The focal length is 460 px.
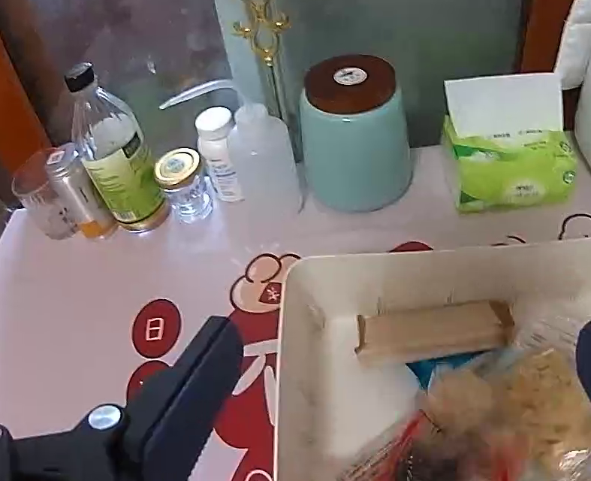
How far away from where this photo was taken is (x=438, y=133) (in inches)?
22.02

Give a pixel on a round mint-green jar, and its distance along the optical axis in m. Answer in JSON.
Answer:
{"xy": [358, 148], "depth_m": 0.416}

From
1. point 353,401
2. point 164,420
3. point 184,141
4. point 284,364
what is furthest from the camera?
point 184,141

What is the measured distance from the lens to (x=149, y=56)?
1.520 feet

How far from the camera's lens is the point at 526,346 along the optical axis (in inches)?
12.30

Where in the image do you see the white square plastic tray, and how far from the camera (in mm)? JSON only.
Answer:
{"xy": [301, 366], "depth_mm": 341}

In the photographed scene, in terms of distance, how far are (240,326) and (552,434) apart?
280mm

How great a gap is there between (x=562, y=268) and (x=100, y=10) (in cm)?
51.2

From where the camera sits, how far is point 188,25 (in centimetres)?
43.9

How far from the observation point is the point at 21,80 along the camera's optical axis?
18.39 inches

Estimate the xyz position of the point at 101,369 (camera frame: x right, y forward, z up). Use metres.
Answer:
(-0.197, 0.419, -0.127)

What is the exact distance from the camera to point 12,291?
50.3cm

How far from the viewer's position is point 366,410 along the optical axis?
352 millimetres

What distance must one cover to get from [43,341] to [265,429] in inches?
10.74

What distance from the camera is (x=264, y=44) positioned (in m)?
0.461

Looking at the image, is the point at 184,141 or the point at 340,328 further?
the point at 184,141

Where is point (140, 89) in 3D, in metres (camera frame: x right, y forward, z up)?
(-0.186, 0.493, 0.165)

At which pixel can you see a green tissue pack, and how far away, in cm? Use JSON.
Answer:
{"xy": [508, 170], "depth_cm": 40.8}

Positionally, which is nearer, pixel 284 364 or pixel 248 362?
pixel 284 364

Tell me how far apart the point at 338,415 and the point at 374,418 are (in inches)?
1.13
